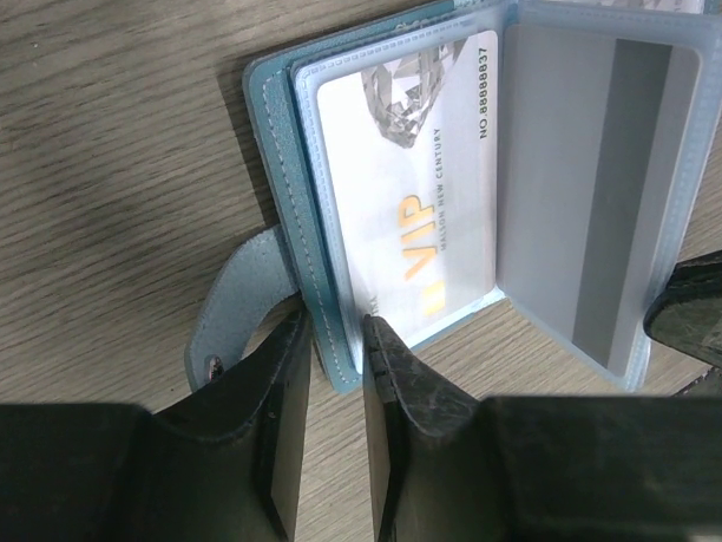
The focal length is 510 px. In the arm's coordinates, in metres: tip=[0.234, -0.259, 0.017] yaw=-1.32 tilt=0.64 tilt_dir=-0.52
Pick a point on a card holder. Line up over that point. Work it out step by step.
Card holder: pixel (590, 187)
Where the gripper would land: (331, 322)
Gap right in the image: about 0.055 m
Gap up in the image: about 0.043 m
Image right, in the arm's axes = (cos(yaw), sin(yaw)) = (cos(-1.32), sin(-1.32)) = (0.248, -0.969)
Image up, in the arm's axes = (-sin(yaw), cos(yaw)) = (0.969, 0.248)
Move = gap right * image right + gap up * image up = 0.055 * (0.248, -0.969) + 0.043 * (0.969, 0.248) = (0.055, -0.043) m
Goal = tip + move = (0.234, -0.259) + (0.055, -0.043) = (0.289, -0.302) m
Distance to move = sqrt(0.055^2 + (-0.043)^2) = 0.070 m
Lined up before moving (within 0.02 m)? 0.070 >= 0.02, so no
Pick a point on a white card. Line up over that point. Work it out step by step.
White card: pixel (406, 111)
Where the gripper would land: (331, 322)
Gap right in the image: about 0.017 m
Gap up in the image: about 0.060 m
Image right, in the arm's axes = (cos(yaw), sin(yaw)) = (cos(-1.32), sin(-1.32)) = (0.248, -0.969)
Image up, in the arm's axes = (-sin(yaw), cos(yaw)) = (0.969, 0.248)
Move = gap right * image right + gap up * image up = 0.017 * (0.248, -0.969) + 0.060 * (0.969, 0.248) = (0.062, -0.002) m
Goal = tip + move = (0.234, -0.259) + (0.062, -0.002) = (0.296, -0.261) m
Distance to move = sqrt(0.062^2 + (-0.002)^2) = 0.062 m
Lined up before moving (within 0.02 m)? 0.062 >= 0.02, so no
